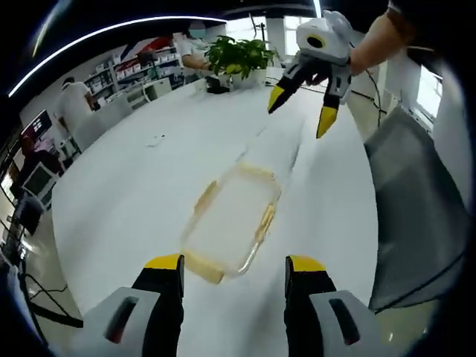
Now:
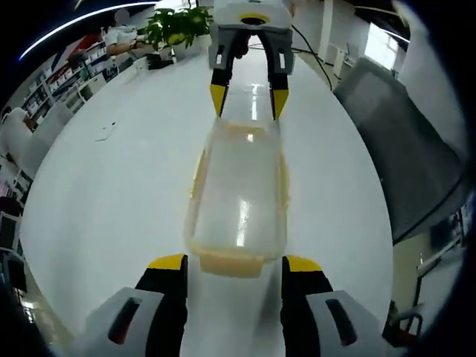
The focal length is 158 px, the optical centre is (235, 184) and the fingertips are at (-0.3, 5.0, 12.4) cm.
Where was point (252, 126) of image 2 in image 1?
[265, 170]
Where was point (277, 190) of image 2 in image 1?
[259, 227]
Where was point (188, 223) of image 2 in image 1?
[185, 231]
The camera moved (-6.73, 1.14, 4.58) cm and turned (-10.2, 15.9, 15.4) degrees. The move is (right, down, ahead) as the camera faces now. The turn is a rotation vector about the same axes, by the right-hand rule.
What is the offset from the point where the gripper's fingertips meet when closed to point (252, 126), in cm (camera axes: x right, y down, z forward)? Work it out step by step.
Same point in image 1: (265, 170)
Lens distortion: small
With the camera's turn undone = (265, 170) rotated by (10.2, -15.9, -15.4) degrees = (213, 140)
Disparity in x = 213 - 252 = -39 px
Pixels from centre = 213 - 235 = -22 px
Depth = (focal length * move right - pixels from centre * move ahead) / disparity = (158 * (-6.73) - (-22) * 4.58) / (-39) = (-1063.34 - (-100.76)) / (-39) = -962.58 / (-39) = 24.7 cm
Right of the camera ~ 2.8 cm
Down from the camera ~ -9.4 cm
Offset = (right, down, depth) - fingertips = (2.8, -9.4, 24.7) - (-0.3, 5.0, 12.4) = (3.1, -14.4, 12.3) cm
Between the fingers? no
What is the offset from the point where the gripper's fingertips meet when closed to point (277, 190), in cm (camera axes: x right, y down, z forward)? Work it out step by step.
Same point in image 1: (259, 227)
Lens distortion: small
With the camera's turn undone = (259, 227) rotated by (10.2, -15.9, -15.4) degrees = (222, 196)
Disparity in x = 222 - 277 = -55 px
Pixels from centre = 222 - 235 = -13 px
Depth = (focal length * move right - pixels from centre * move ahead) / disparity = (158 * (-6.73) - (-13) * 4.58) / (-55) = (-1063.34 - (-59.54)) / (-55) = -1003.8 / (-55) = 18.3 cm
Right of the camera = (x - centre x) * depth / focal length = (277 - 235) * 18.3 / 158 = 4.9 cm
Down from the camera = (y - centre y) * depth / focal length = (190 - 184) * 18.3 / 158 = 0.7 cm
Offset = (right, down, depth) - fingertips = (4.9, 0.7, 18.3) - (-0.3, 5.0, 12.4) = (5.2, -4.3, 5.9) cm
Between the fingers? no
